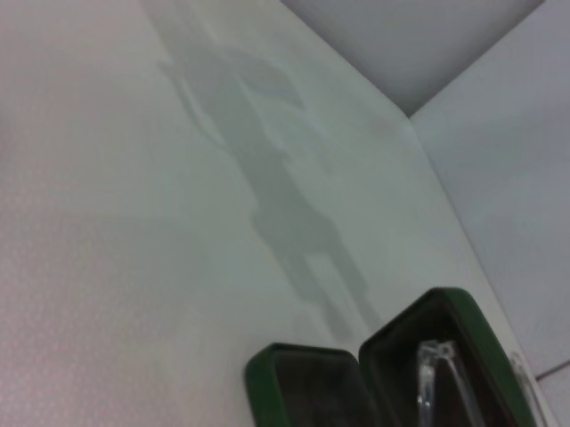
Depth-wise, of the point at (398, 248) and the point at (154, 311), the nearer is the point at (154, 311).
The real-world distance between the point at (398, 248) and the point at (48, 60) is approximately 11.0 inches.
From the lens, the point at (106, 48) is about 10.9 inches away.
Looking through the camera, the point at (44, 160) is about 7.9 inches away.
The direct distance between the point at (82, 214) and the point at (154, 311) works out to 1.8 inches.
